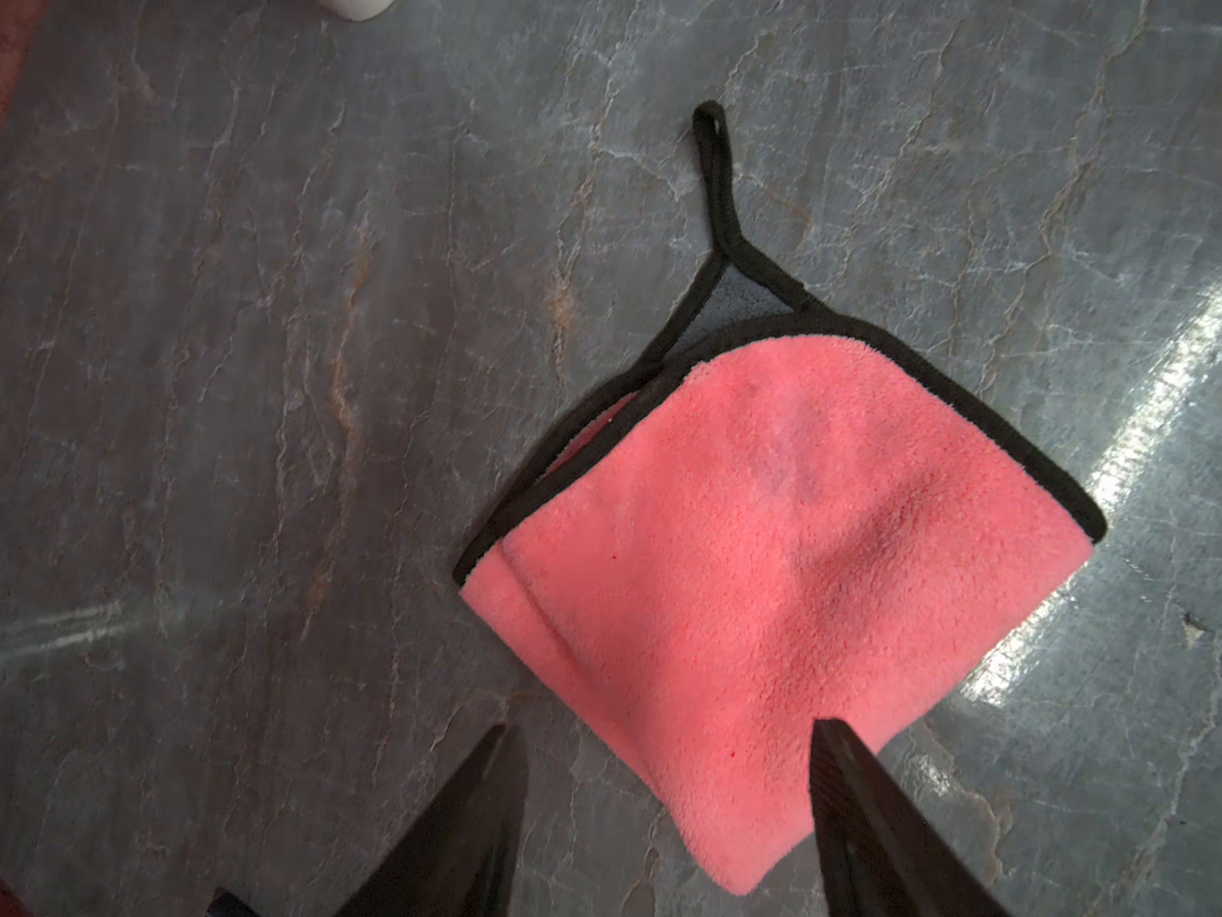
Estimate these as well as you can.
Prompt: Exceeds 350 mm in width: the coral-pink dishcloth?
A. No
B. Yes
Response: A.

